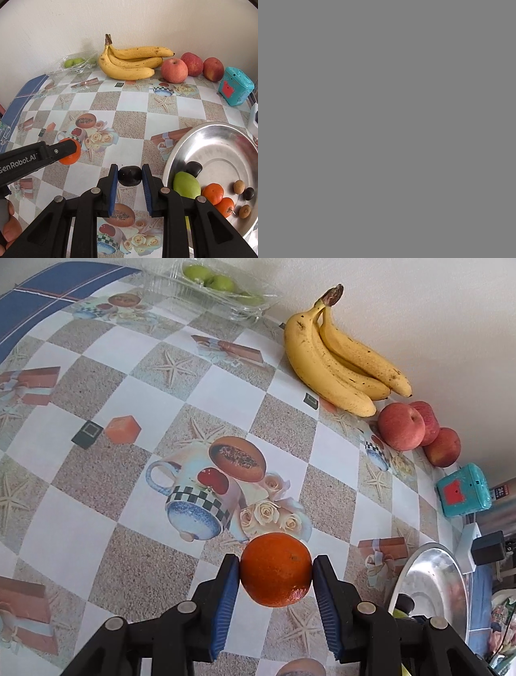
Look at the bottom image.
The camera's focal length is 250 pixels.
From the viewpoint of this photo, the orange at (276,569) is 10.6 cm away.
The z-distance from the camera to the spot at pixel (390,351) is 35.1 cm.
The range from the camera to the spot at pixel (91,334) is 20.4 cm.
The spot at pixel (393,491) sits 29.1 cm from the camera.
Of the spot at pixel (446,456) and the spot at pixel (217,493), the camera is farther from the spot at pixel (446,456).
